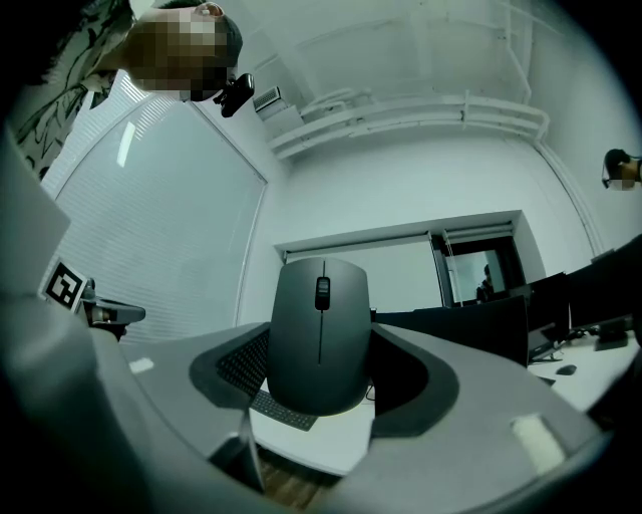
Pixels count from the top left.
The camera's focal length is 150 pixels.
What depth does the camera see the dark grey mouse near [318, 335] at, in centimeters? 8.8
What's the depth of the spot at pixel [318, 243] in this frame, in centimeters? 128.6
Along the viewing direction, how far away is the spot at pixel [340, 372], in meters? 0.080
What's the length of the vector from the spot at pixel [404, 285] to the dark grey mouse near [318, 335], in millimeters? 1059
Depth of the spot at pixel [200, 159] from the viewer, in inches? 29.4
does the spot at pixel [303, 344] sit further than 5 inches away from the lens No
